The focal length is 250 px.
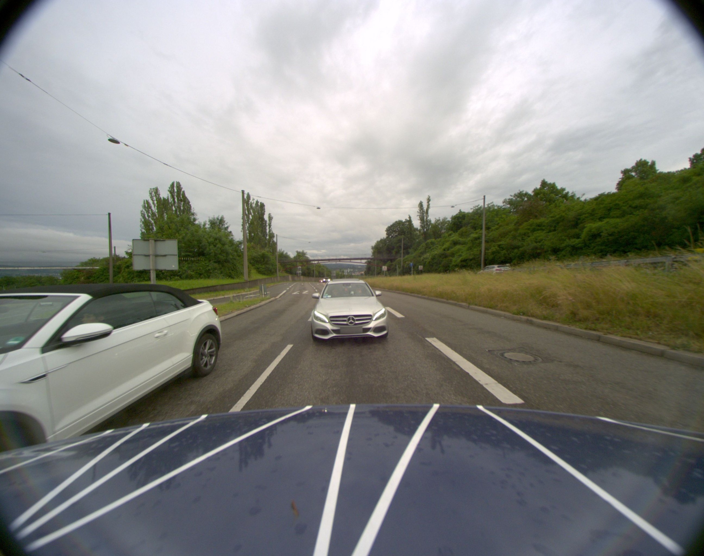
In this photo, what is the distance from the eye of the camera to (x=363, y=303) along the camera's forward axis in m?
6.50

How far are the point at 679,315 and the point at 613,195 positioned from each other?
31.5m

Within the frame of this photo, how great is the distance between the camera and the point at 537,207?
35.8m

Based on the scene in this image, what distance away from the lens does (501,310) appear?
29.4ft

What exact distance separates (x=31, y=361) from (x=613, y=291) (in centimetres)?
1007

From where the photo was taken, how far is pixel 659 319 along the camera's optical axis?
5.08m

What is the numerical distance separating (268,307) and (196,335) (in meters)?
10.4

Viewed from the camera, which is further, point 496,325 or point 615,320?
point 496,325

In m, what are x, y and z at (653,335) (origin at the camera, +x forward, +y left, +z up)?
(4.87, -5.93, -1.08)

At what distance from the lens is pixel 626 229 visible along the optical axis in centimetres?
2038

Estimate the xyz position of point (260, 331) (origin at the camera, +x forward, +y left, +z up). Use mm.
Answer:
(7827, 2937, -1589)

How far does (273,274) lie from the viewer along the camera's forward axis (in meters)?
61.2

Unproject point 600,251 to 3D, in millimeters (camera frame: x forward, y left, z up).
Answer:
(22143, -22140, 2592)

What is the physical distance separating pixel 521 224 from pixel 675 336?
3898 cm

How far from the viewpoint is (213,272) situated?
102ft

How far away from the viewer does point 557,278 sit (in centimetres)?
878

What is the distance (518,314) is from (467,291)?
13.2 feet

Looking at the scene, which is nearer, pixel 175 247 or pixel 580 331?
pixel 580 331

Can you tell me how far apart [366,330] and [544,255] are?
30.3 meters

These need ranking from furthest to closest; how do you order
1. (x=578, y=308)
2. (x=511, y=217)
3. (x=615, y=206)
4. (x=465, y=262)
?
(x=511, y=217) > (x=465, y=262) > (x=615, y=206) > (x=578, y=308)

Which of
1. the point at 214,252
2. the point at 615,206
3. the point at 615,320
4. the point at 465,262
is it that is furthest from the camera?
the point at 465,262

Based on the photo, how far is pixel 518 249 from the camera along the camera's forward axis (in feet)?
103

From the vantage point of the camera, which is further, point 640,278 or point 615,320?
point 640,278
